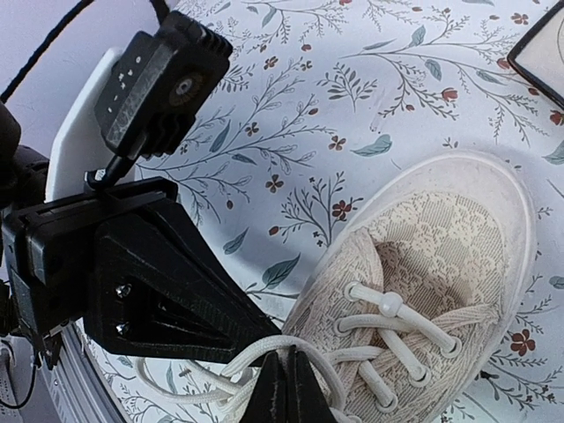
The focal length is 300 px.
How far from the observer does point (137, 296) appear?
0.107 m

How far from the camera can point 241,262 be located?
214mm

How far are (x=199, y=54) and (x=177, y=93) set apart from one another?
16 millimetres

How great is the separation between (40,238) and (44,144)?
590 millimetres

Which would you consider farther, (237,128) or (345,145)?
(237,128)

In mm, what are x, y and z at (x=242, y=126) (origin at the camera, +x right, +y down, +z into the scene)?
(-36, -75, 260)

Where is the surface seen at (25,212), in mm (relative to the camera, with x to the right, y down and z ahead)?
(-94, 1, 81)

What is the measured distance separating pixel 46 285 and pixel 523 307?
0.211 metres

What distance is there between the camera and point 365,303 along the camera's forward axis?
0.376 ft

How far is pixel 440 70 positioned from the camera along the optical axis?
180 millimetres

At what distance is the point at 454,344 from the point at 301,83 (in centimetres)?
22.4

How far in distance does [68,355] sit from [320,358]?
0.410 metres

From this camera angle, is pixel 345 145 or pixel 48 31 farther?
pixel 48 31

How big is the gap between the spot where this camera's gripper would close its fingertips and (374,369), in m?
0.034

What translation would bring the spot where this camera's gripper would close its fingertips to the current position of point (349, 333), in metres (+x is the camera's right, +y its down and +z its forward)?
(0.025, -0.003, 0.018)

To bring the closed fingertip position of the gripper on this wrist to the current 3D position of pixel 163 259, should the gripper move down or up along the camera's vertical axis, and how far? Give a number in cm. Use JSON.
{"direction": "up", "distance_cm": 3.4}

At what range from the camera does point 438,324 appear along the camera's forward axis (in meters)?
0.096

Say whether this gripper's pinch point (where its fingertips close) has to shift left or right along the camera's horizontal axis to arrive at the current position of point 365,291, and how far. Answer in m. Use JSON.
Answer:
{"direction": "right", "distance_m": 0.031}

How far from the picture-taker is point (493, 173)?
0.102 m

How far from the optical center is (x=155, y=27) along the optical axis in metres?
0.556

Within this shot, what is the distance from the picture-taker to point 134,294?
4.17 inches

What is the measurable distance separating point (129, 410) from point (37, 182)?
0.777ft

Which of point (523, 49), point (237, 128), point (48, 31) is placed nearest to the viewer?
point (523, 49)

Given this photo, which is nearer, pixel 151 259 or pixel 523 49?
pixel 151 259

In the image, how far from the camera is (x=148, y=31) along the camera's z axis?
546mm

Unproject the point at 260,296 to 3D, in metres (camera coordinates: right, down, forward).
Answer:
(-0.015, 0.058, 0.197)

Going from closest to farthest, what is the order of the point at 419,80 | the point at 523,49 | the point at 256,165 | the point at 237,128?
the point at 523,49, the point at 419,80, the point at 256,165, the point at 237,128
